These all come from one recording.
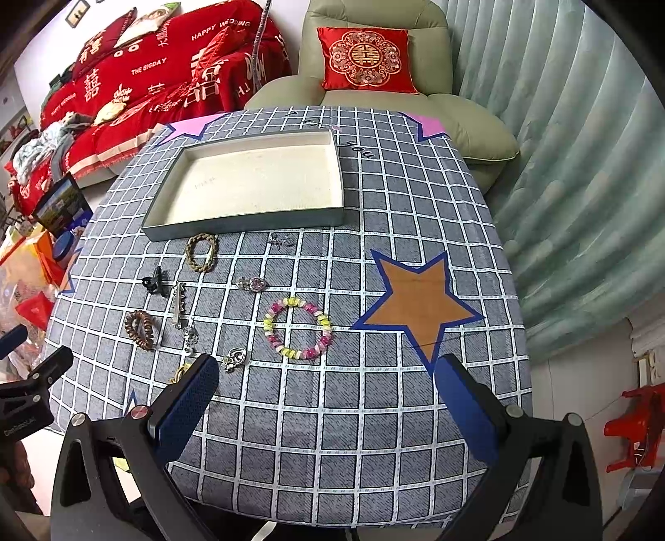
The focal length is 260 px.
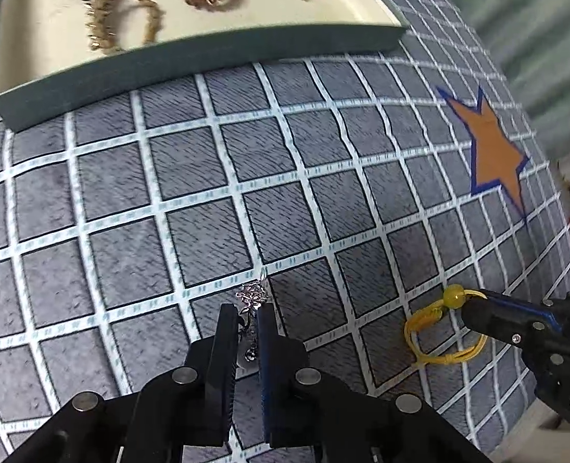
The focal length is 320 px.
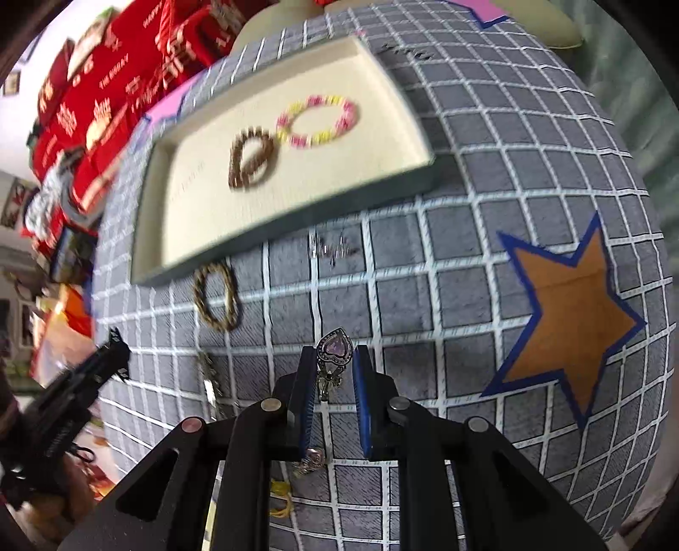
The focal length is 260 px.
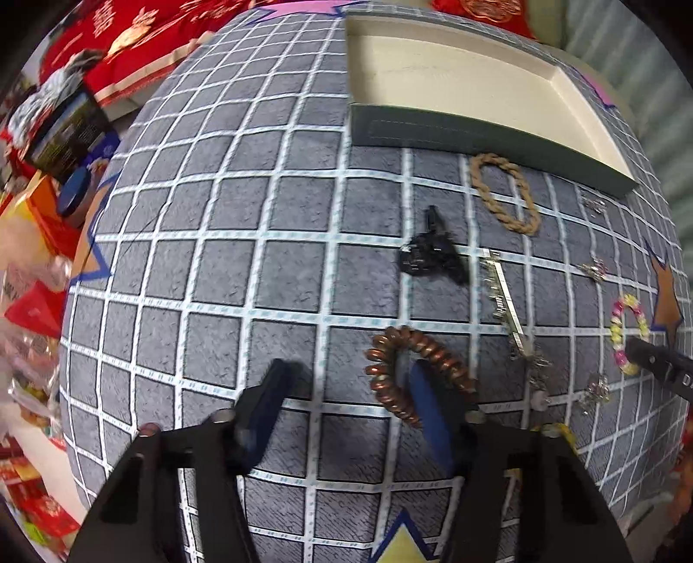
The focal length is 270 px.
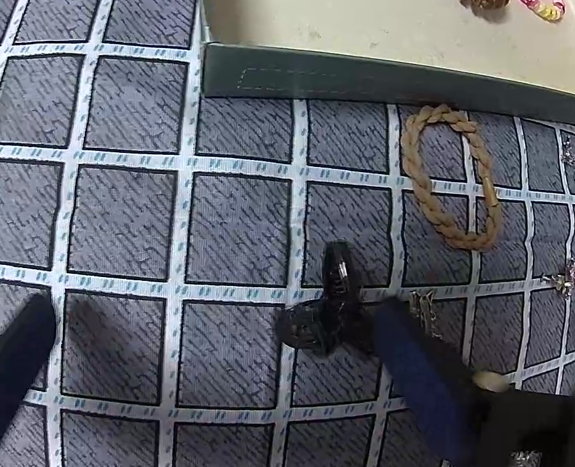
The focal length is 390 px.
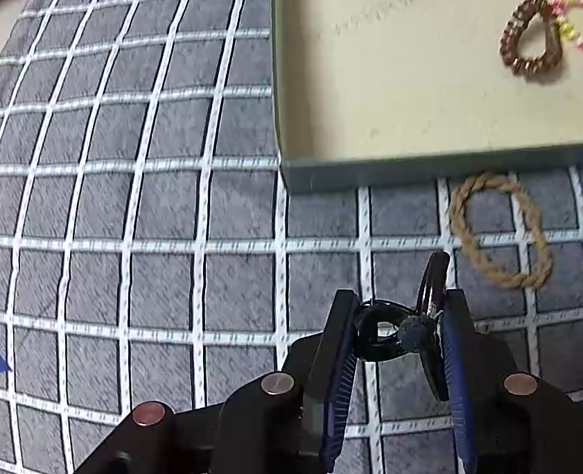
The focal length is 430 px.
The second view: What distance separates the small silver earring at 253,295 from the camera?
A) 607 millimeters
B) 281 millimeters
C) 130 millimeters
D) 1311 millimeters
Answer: C)
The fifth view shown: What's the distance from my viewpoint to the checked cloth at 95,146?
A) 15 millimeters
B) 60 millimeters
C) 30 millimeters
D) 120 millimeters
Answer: D)
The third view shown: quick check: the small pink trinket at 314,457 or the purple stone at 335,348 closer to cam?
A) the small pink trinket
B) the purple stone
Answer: B)
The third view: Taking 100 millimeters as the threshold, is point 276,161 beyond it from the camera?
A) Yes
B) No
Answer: A)
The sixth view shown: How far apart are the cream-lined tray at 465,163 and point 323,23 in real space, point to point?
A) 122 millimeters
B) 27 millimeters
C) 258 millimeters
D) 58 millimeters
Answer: A)
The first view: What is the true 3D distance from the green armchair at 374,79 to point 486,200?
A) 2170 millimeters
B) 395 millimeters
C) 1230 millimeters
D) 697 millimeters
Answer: D)
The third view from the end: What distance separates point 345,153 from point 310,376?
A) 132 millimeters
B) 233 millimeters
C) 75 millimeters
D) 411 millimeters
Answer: A)
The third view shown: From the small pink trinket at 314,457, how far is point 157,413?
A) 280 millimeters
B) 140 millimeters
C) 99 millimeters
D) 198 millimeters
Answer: D)
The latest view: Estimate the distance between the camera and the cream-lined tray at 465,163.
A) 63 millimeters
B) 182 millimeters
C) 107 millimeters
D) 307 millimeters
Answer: B)
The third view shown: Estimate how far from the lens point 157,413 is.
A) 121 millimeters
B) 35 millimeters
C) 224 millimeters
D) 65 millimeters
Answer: C)
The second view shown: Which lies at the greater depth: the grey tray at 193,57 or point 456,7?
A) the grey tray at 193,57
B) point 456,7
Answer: B)
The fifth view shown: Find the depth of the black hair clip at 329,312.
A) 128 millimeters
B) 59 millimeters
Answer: A)
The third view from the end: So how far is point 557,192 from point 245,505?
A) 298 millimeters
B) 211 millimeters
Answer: A)
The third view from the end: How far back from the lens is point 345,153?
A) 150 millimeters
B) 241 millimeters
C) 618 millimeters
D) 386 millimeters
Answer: A)
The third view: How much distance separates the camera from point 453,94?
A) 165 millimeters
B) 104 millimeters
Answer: A)
